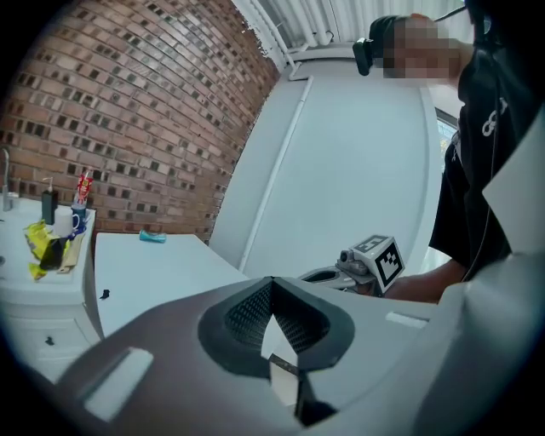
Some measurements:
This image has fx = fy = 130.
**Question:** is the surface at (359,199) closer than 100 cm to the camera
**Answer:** yes

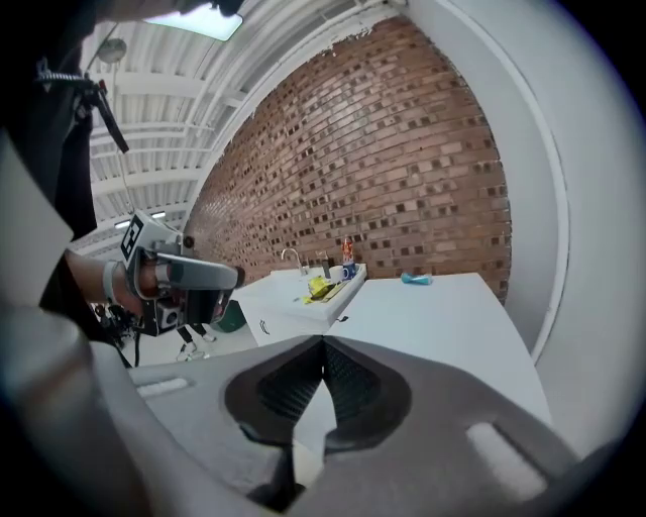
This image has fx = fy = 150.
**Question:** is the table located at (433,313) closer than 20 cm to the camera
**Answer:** no

